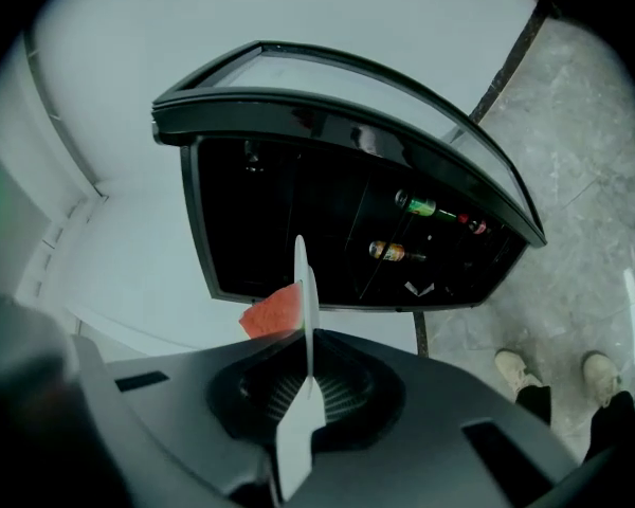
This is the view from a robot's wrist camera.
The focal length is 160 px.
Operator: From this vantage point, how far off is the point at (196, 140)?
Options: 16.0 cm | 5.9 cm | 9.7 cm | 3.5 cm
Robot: 16.0 cm
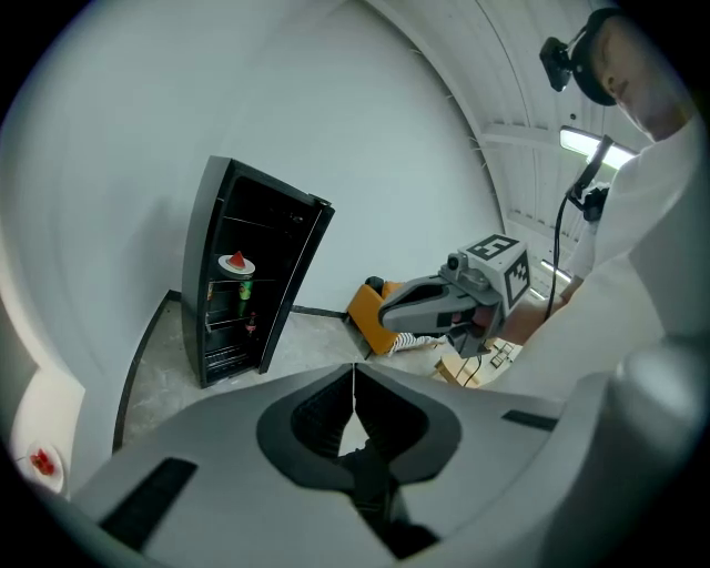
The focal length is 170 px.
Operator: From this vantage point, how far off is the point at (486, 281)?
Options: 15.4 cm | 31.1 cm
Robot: 15.4 cm
